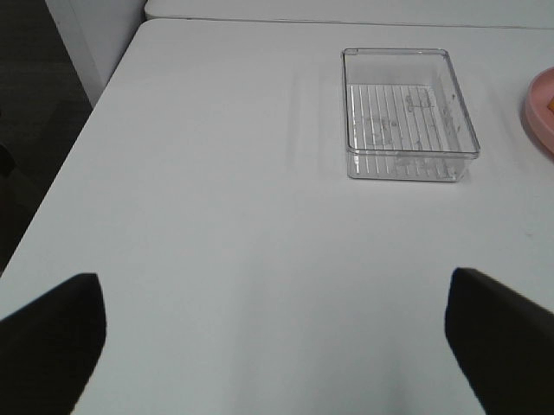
Quick check: how far is the surface at (337,22) from the surface at (54,368) (meters)? Use a full sentence. Going straight from the surface at (337,22) to the surface at (54,368) covers 0.685 m.
What's the length of the vector from the surface at (68,395) to the surface at (179,400) (meters)? Use a full sentence. In the real scene, the surface at (68,395) and the surface at (179,400) are separated by 0.257 m, point to point.
I want to know how far the surface at (337,22) is from the camera. I need it in meters. Use a full sentence. The surface at (337,22) has a depth from the camera of 0.690 m.
Measure the surface at (57,182) to the surface at (378,367), straight line. I need it in meters. Use a full sentence. The segment joining the surface at (57,182) and the surface at (378,367) has a length of 0.380 m.
Given the surface at (68,395) and the surface at (378,367), return the one farther from the camera. Use a full sentence. Between the surface at (68,395) and the surface at (378,367), the one lying at greater depth is the surface at (378,367).
The surface at (54,368) or the surface at (473,54): which one is nearer the camera? Use a full sentence. Comparing the surface at (54,368) and the surface at (473,54), the smaller distance from the camera belongs to the surface at (54,368).
Find the distance between the surface at (179,400) and the camera. I need it in meters. Use a full sentence. The distance between the lens and the surface at (179,400) is 0.330 m.
